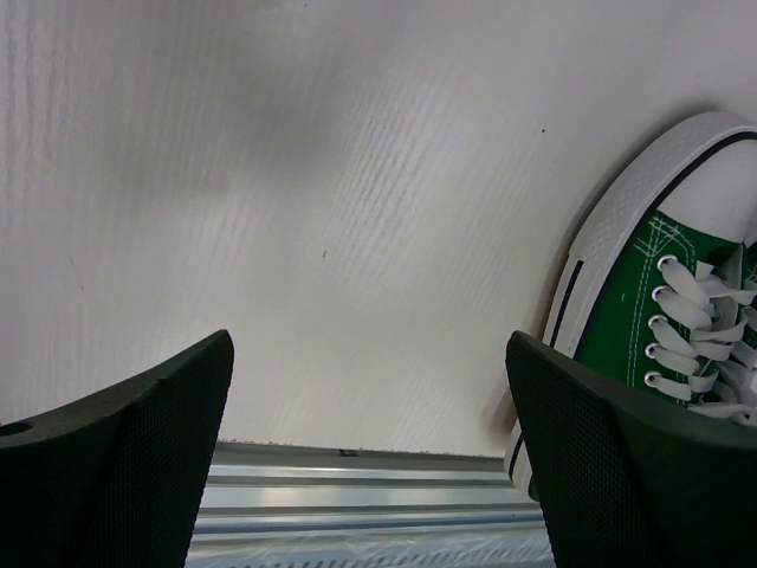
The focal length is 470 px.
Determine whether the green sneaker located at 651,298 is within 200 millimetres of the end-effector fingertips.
yes
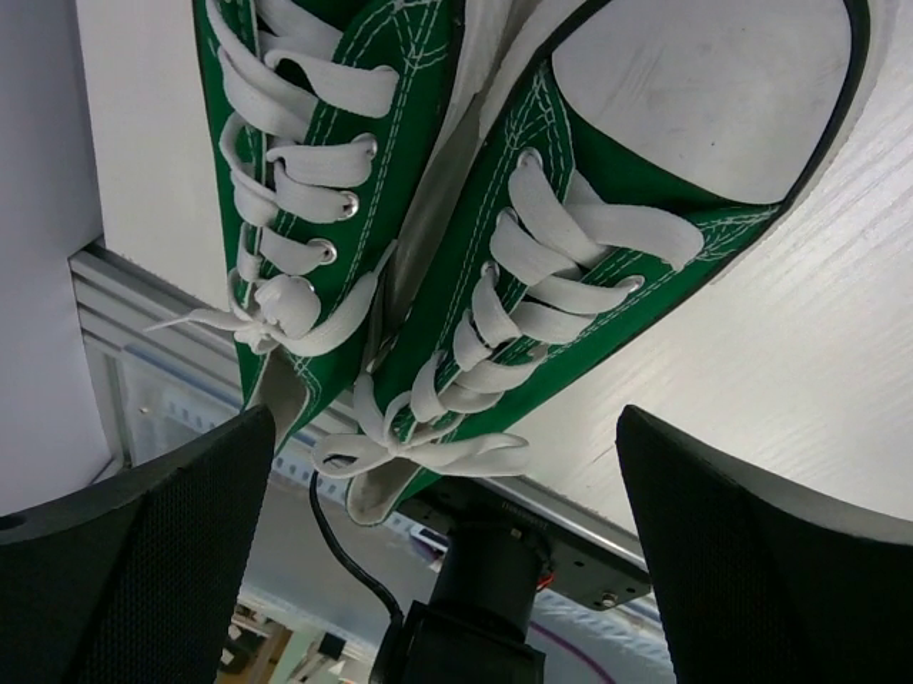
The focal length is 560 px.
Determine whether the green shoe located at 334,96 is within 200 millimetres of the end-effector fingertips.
yes
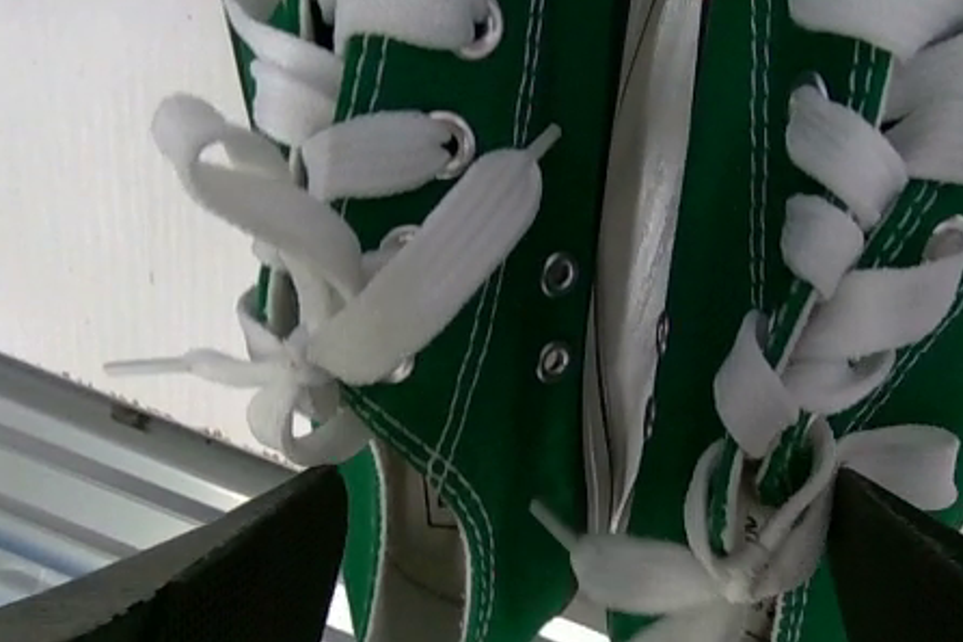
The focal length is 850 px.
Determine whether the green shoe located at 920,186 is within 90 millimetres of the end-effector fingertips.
yes
